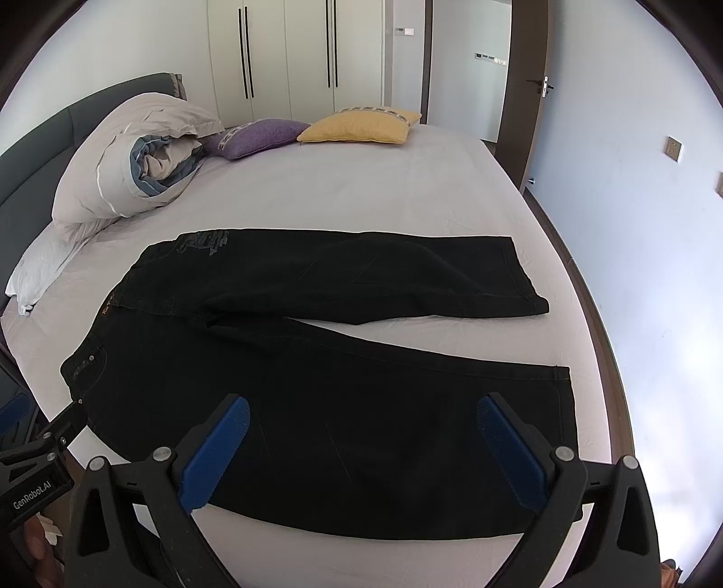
Compare the depth of the spot at pixel <527, 495> and the spot at pixel <301, 546>. Which is farther? Tell me briefly. -> It's the spot at pixel <301, 546>.
How far does the camera sit from the spot at pixel <191, 482>? Give it in cm. Tell me briefly. -> 6.4 centimeters, roughly.
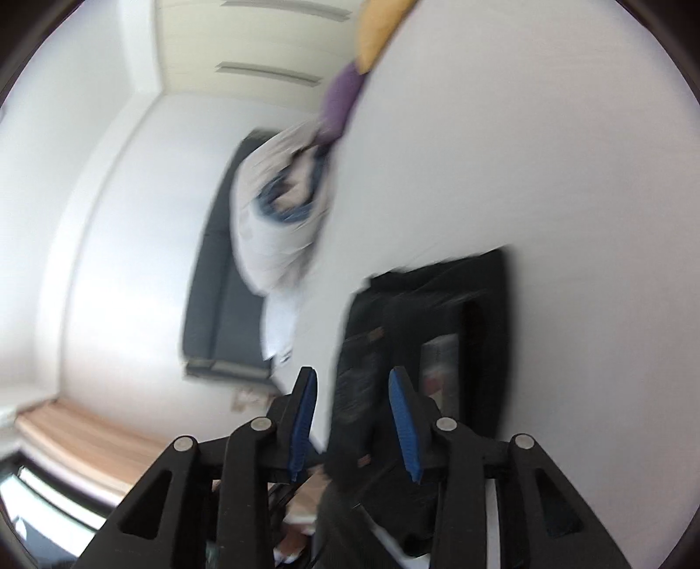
Compare the depth of the spot at pixel <300, 181> and the spot at pixel <159, 213>. Which is farther? Tell me briefly. -> It's the spot at pixel <159, 213>.
How far does the camera sit from the spot at pixel <214, 352>? Give it in cm. Tell me briefly. -> 166.3 centimeters, roughly.
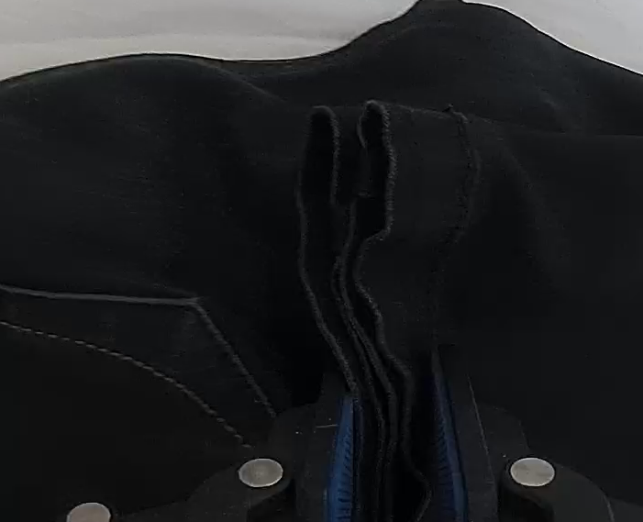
Compare the depth of the spot at pixel <577, 373> and the spot at pixel <239, 398>. Which is farther? Tell me briefly. -> It's the spot at pixel <577, 373>.
How far does the camera sit from the spot at pixel <25, 201>? Give it in cm. Tell me briefly. -> 11.3 centimeters, roughly.
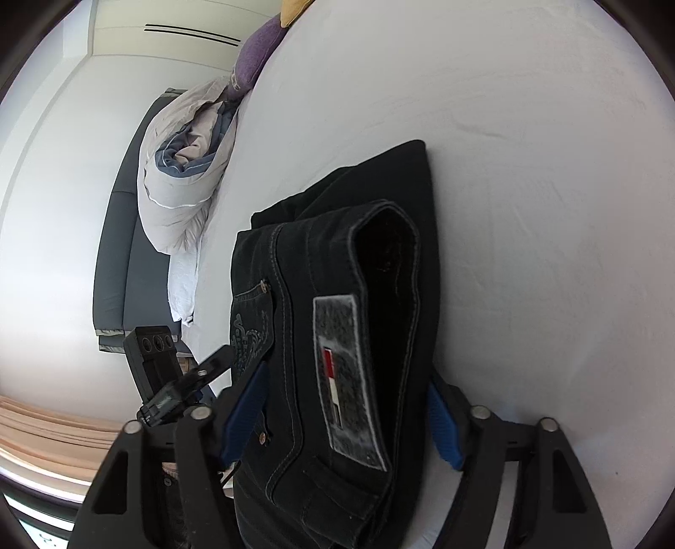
Compare the depth of the spot at pixel <164, 291> and the spot at pixel <168, 215>. Which is farther? Tell me briefly. -> It's the spot at pixel <164, 291>.
How far does the camera sit from the spot at pixel <158, 164>? Give it in cm. Tell me briefly. -> 62.3 centimeters, roughly.
